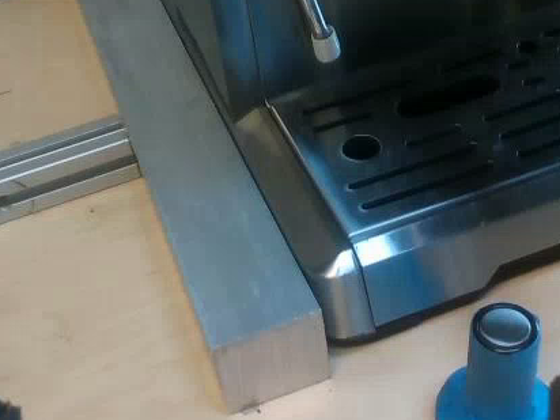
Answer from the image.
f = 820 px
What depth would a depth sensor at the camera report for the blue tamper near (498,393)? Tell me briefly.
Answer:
31 cm from the camera.
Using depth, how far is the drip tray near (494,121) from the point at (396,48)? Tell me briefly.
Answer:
Roughly 7 cm in a straight line.
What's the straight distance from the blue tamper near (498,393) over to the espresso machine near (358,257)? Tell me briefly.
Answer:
Somewhere around 8 cm.
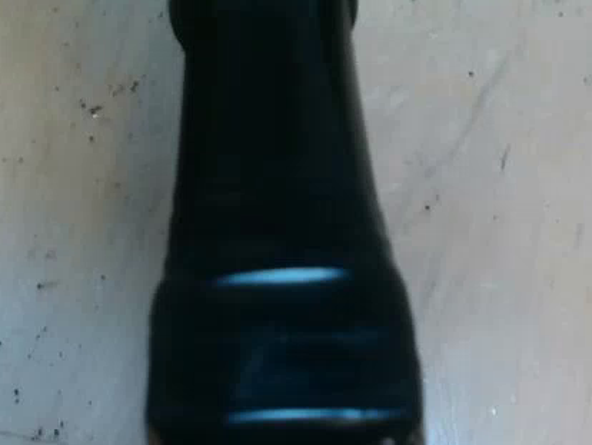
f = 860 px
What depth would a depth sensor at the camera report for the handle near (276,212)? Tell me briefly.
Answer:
9 cm from the camera.
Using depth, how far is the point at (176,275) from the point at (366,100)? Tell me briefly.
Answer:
Roughly 18 cm in a straight line.
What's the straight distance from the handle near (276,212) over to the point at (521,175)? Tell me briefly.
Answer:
Somewhere around 17 cm.
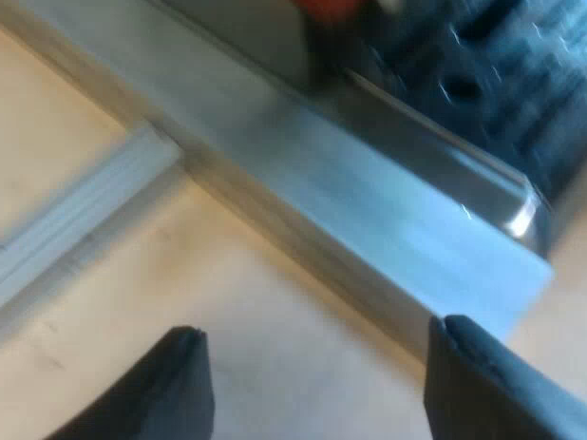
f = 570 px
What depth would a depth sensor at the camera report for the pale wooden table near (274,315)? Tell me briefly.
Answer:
29 cm from the camera.
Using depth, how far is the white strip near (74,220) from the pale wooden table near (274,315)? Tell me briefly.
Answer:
Roughly 11 cm in a straight line.
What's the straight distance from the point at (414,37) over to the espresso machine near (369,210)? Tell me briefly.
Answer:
Somewhere around 11 cm.
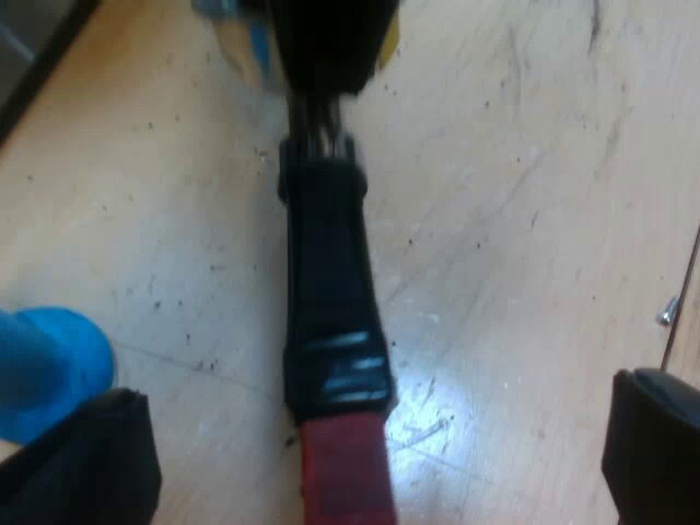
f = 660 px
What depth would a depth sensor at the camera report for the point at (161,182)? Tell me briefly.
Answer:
28 cm from the camera.
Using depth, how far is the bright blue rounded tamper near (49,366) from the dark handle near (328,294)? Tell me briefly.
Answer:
Roughly 11 cm in a straight line.
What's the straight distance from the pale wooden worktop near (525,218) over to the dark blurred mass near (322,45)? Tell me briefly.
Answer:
Somewhere around 15 cm.
